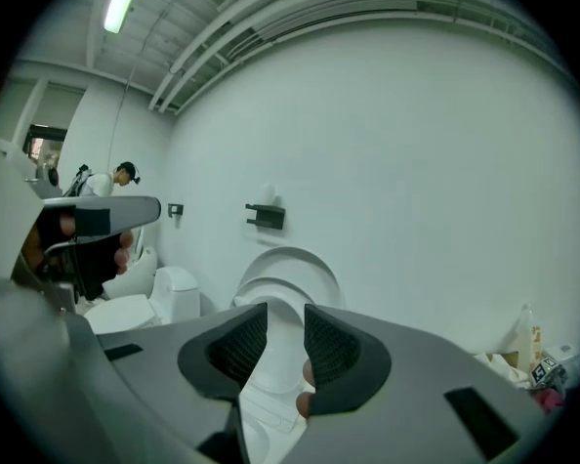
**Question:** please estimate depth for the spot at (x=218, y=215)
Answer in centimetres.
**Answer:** 89.7 centimetres

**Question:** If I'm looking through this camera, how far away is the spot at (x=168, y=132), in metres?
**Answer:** 1.554 metres

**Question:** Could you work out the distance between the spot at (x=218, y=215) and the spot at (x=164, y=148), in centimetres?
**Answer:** 185.2 centimetres

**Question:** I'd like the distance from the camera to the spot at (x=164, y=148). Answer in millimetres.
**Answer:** 1570 millimetres

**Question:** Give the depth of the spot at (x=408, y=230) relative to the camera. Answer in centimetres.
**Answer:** 42.7 centimetres

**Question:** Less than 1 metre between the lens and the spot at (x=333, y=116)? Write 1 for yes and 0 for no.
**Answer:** 1

